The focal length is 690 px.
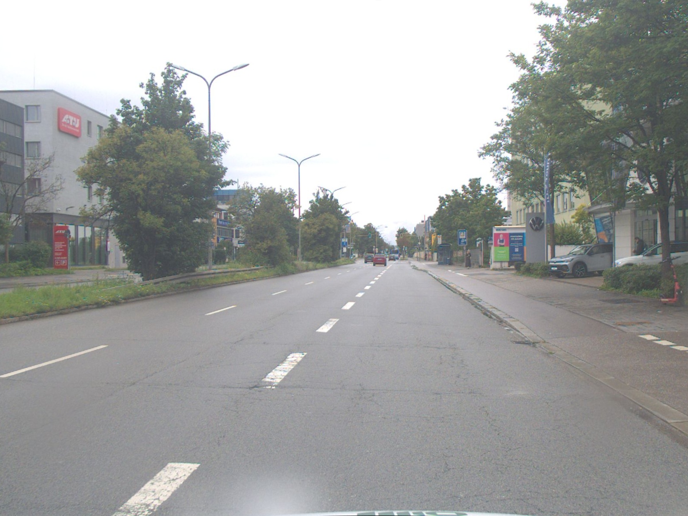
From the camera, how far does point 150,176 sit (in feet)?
79.2

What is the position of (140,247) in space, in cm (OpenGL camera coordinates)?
(-742, 38, -2570)

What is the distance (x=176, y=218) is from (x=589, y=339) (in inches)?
715

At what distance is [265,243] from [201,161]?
17224 millimetres

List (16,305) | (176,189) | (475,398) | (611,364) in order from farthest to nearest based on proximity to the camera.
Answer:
1. (176,189)
2. (16,305)
3. (611,364)
4. (475,398)

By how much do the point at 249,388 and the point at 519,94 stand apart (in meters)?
17.0

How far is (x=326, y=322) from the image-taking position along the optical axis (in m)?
16.1

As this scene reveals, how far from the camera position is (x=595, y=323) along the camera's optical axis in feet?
49.3

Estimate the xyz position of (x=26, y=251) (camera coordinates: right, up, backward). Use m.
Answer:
(-23.17, 0.46, -51.78)

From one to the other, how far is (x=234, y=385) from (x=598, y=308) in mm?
12892

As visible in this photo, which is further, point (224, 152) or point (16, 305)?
point (224, 152)

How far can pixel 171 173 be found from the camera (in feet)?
80.4

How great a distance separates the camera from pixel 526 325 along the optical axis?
15081 millimetres

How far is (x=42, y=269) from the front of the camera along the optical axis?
169ft

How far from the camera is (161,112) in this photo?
90.1ft

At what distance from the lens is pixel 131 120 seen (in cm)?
2709

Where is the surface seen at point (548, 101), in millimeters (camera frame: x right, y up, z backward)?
(6695, 4896, -22474)

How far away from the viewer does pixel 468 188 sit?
75.1m

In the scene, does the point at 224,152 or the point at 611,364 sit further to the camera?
the point at 224,152

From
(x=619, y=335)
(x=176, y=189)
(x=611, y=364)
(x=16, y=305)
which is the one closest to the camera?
(x=611, y=364)

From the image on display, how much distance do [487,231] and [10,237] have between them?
129 feet

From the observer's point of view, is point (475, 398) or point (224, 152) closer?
point (475, 398)

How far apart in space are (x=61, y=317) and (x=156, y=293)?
24.5 feet
